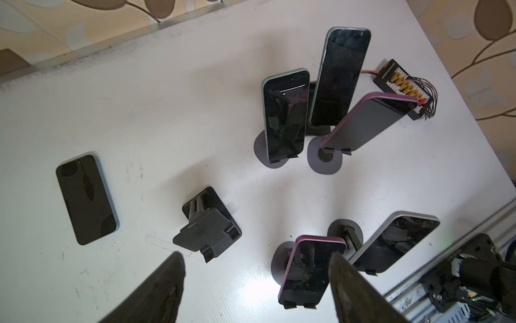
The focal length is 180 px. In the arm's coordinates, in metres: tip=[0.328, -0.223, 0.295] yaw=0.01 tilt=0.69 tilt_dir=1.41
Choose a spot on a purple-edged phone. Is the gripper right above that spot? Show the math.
Purple-edged phone: at (380, 108)
Where the gripper would land: (238, 217)
Offset right in the image ≈ 0.175 m
Offset up in the image ≈ 0.140 m
Image right, in the arm's axes = (cos(yaw), sin(yaw)) = (cos(0.01), sin(0.01)) = (1.000, 0.010)
Image up, in the arm's axes = (-sin(yaw), cos(yaw)) = (-0.010, 1.000)
Move = offset right × image right + offset up × image up = 0.175 × (1.000, 0.010) + 0.140 × (-0.010, 1.000) = (0.174, 0.142) m
Goal = tip + move = (0.328, -0.223) + (0.174, 0.142) = (0.502, -0.081) m
Length of the move = √(0.174² + 0.142²) = 0.225 m
Lined up (within 0.02 m)? 0.225 ≥ 0.02, so no
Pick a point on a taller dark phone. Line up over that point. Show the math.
Taller dark phone: at (86, 201)
Where the gripper would land: (238, 217)
Offset right in the image ≈ -0.284 m
Offset up in the image ≈ 0.030 m
Image right, in the arm's axes = (cos(yaw), sin(yaw)) = (cos(0.01), sin(0.01)) = (1.000, 0.010)
Image up, in the arm's axes = (-sin(yaw), cos(yaw)) = (-0.010, 1.000)
Move = offset right × image right + offset up × image up = -0.284 × (1.000, 0.010) + 0.030 × (-0.010, 1.000) = (-0.284, 0.027) m
Goal = tip + move = (0.328, -0.223) + (-0.284, 0.027) = (0.044, -0.196) m
Length of the move = √((-0.284)² + 0.027²) = 0.285 m
Already lined up (within 0.02 m)? 0.285 ≥ 0.02, so no
